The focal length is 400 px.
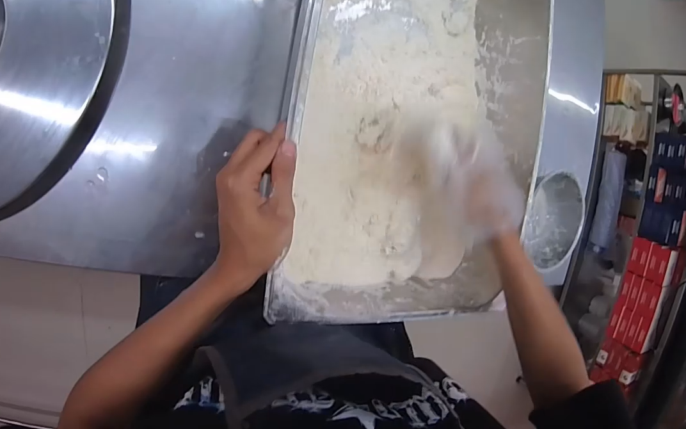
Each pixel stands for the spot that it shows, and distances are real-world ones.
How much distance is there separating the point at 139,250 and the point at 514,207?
441 millimetres

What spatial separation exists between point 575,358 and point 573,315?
236.4 cm

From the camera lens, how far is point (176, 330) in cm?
31.2

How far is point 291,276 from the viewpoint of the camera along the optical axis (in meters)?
0.439

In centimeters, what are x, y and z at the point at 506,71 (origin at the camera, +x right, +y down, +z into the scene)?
(22.9, -20.0, 49.2)

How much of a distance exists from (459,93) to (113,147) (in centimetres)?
47.0

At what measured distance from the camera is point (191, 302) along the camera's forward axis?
1.062ft

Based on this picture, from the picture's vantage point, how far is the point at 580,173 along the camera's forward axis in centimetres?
69.3

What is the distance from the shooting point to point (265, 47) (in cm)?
49.3

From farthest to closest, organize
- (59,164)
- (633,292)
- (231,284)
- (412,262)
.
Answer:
(633,292)
(412,262)
(59,164)
(231,284)

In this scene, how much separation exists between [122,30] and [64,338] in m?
1.314

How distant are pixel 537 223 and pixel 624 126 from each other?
151.7 centimetres

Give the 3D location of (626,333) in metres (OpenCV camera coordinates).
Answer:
(1.411, 0.591, 1.526)

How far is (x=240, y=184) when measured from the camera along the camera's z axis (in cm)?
30.5

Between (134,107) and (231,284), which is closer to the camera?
(231,284)

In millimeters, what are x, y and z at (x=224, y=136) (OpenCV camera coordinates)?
(-141, -94, 453)

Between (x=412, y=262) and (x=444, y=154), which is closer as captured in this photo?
(x=444, y=154)

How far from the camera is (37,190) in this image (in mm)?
356

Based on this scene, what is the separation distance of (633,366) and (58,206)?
2.278 m

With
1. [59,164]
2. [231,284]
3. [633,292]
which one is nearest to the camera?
[231,284]

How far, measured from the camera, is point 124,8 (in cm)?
35.0

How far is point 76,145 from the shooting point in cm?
36.9

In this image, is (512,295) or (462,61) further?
(462,61)
